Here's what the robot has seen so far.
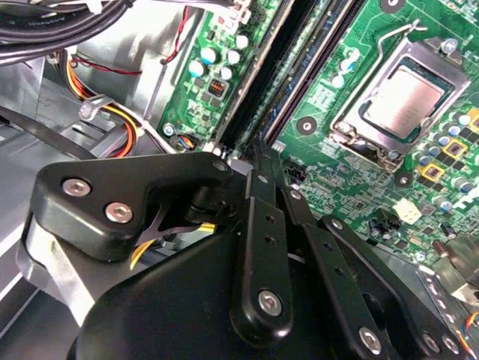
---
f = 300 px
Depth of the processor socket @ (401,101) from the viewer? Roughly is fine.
It's about 16 cm away.
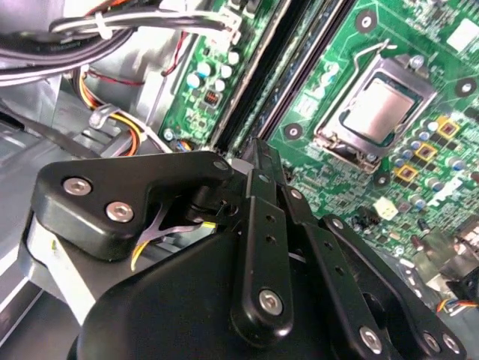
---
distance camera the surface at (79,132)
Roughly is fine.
Looks like 18 cm.
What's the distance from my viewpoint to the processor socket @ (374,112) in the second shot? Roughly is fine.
The depth is 18 cm.
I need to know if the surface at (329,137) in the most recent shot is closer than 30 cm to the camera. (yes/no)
yes
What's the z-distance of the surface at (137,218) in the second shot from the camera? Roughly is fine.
The surface at (137,218) in the second shot sits about 8 cm away.
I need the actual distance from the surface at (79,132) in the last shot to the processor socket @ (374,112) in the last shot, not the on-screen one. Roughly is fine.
roughly 18 cm
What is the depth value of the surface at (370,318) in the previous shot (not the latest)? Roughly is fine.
About 7 cm.
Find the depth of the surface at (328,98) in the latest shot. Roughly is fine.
About 19 cm.
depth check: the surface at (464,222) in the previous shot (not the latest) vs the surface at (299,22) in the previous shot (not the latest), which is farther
The surface at (464,222) in the previous shot (not the latest), I'd say.
